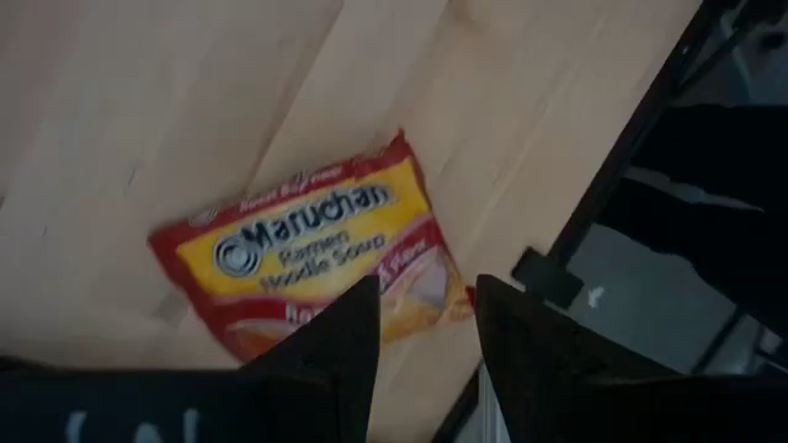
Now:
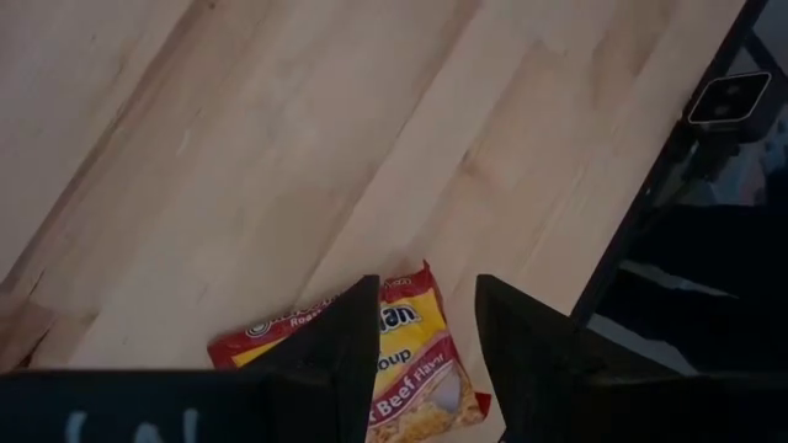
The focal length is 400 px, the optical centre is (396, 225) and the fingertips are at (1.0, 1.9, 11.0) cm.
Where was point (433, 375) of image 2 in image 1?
[413, 263]
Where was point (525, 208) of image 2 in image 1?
[528, 70]
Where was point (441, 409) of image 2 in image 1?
[425, 302]
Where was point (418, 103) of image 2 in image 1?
out of view
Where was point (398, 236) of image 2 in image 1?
[369, 105]
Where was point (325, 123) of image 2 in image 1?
out of view
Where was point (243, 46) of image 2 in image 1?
out of view
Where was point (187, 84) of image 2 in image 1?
out of view
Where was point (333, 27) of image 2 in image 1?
out of view
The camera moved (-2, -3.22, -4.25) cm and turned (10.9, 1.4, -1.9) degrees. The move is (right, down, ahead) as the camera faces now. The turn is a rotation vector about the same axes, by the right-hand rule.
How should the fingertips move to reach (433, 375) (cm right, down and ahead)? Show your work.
In image 1: (413, 263)
Lens distortion: small
Corrected for the turn = (413, 263) rotated by (-10.9, -1.4, 1.9) degrees = (401, 343)
Parallax in x = 401 - 433 = -32 px
Pixels from centre = 401 - 396 = 5 px
Depth = (focal length × move right - pixels from centre × move ahead) / parallax = (400 × (-2) - 5 × (-4.25)) / (-32) = (-800 - (-21.25)) / (-32) = -778.75 / (-32) = 24.3 cm
Right of the camera = (x - centre x) × depth / focal length = (433 - 396) × 24.3 / 400 = 2.2 cm
Down from the camera = (y - centre y) × depth / focal length = (375 - 225) × 24.3 / 400 = 9.1 cm
From the fingertips = (right, down, depth) - fingertips = (2.2, 9.1, 24.3) - (1.0, 1.9, 11.0) = (1.2, 7.2, 13.3) cm
Would closing now pinch that exact spot? no
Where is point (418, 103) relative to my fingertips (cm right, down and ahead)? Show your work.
In image 1: out of view, so can't triangulate
Estimated depth ≈ 26.1 cm
Right of the camera = (x - centre x) × depth / focal length = (418 - 396) × 26.1 / 400 = 1.4 cm
Down from the camera = (y - centre y) × depth / focal length = (103 - 225) × 26.1 / 400 = -8.0 cm
From the fingertips = (right, down, depth) - fingertips = (1.4, -8.0, 26.1) - (1.0, 1.9, 11.0) = (0.4, -9.9, 15.1) cm
Would closing now pinch that exact spot? no
